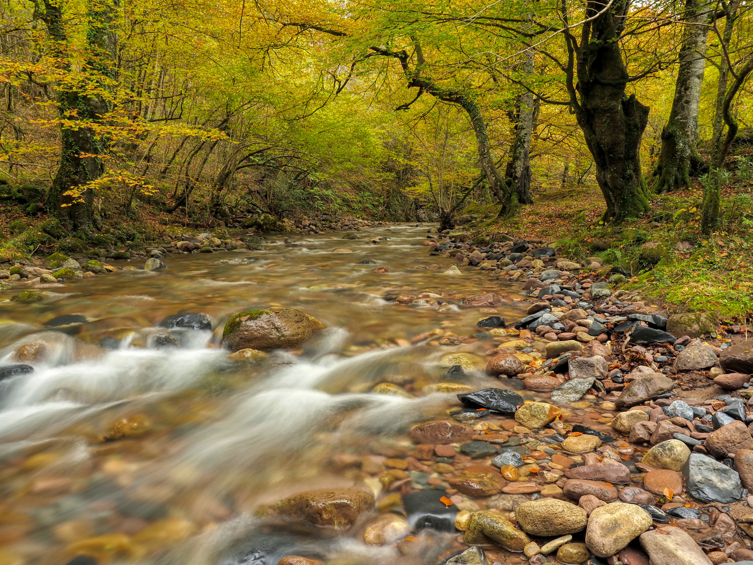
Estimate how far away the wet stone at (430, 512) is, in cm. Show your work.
Endpoints: (405, 510), (458, 510)
Physical span ≈ 30.9 cm
Apparent span = 458 - 405 = 53 px
Focal length ≈ 420 px
Distance = focal length * physical span / apparent span = 420 * 30.9 / 53 = 244.9 cm
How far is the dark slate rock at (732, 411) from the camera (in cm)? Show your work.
Endpoints: (721, 411), (745, 411)
Physical span ≈ 15.8 cm
Apparent span = 745 - 721 = 24 px
Distance = focal length * physical span / apparent span = 420 * 15.8 / 24 = 276.5 cm
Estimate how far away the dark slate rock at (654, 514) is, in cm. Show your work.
Endpoints: (646, 504), (666, 523)
Physical span ≈ 13.8 cm
Apparent span = sqrt((666 - 646)^2 + (523 - 504)^2) = 28 px
Distance = focal length * physical span / apparent span = 420 * 13.8 / 28 = 207.0 cm
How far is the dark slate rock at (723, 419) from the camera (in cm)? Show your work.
Endpoints: (713, 427), (733, 417)
Physical span ≈ 14.4 cm
Apparent span = sqrt((733 - 713)^2 + (427 - 417)^2) = 22 px
Distance = focal length * physical span / apparent span = 420 * 14.4 / 22 = 274.9 cm
